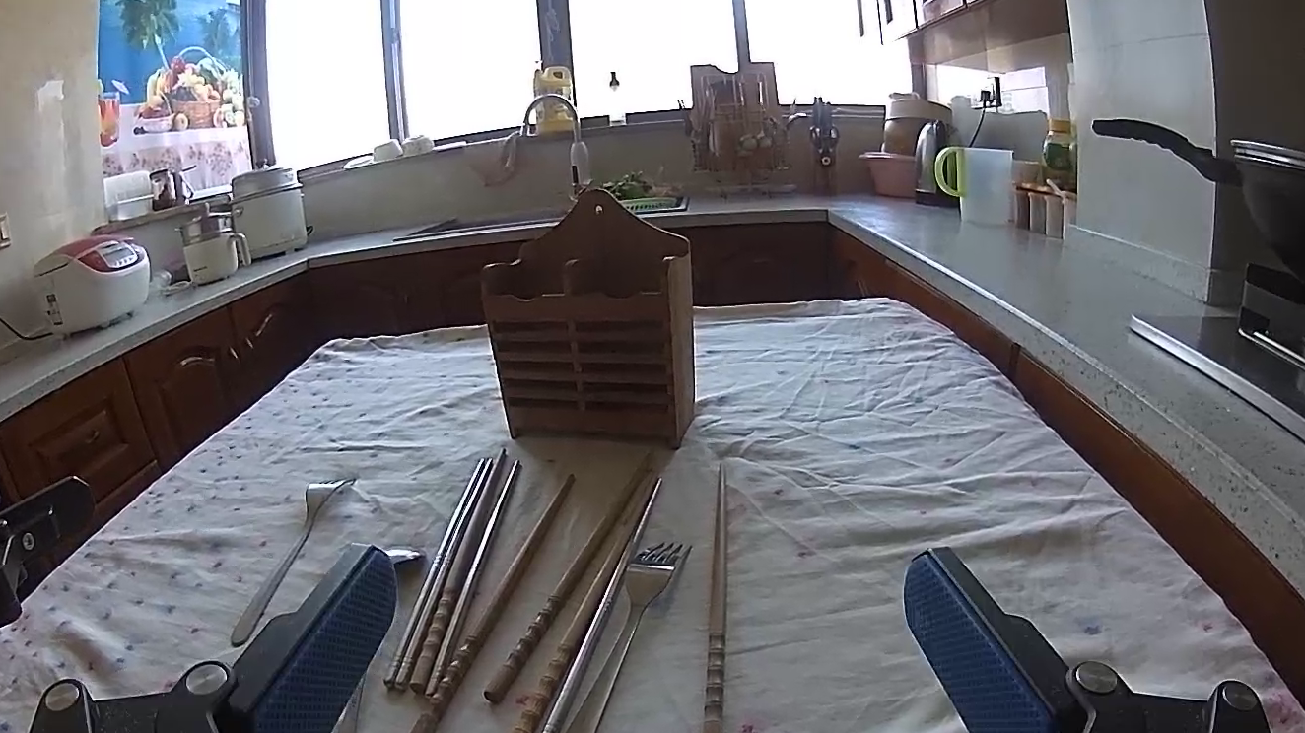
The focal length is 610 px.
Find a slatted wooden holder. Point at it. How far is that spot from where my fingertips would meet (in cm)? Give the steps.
Where the fingertips would meet: pixel (653, 540), depth: about 12.9 cm
Slatted wooden holder: pixel (588, 321), depth: about 43.1 cm
Ahead = object depth - fingertip depth = 43.1 - 12.9 = 30.2 cm
Right of the fingertips: about -4.4 cm
Down from the fingertips: about -7.3 cm
Distance = sqrt(ahead^2 + right^2 + down^2) = sqrt(30.2^2 + (-4.4)^2 + (-7.3)^2) = 31.4 cm
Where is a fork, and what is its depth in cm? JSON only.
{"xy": [649, 574], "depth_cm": 30.9}
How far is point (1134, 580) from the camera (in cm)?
23.5
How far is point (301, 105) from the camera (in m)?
2.07
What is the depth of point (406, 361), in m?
0.69
